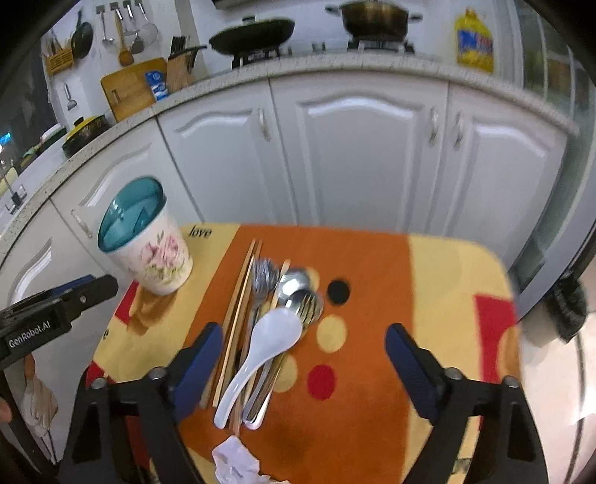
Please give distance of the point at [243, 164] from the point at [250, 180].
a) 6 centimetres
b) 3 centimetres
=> a)
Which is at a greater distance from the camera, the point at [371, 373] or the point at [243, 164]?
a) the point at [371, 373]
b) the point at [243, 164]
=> b)
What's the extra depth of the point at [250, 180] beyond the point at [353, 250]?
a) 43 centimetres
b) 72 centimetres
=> a)
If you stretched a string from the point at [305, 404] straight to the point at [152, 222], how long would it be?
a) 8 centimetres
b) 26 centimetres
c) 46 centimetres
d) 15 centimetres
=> b)
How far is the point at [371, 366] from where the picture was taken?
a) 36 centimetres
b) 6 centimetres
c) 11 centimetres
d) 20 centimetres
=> d)
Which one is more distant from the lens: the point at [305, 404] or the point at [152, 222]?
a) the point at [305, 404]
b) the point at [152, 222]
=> b)
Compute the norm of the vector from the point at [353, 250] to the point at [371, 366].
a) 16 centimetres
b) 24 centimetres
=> a)
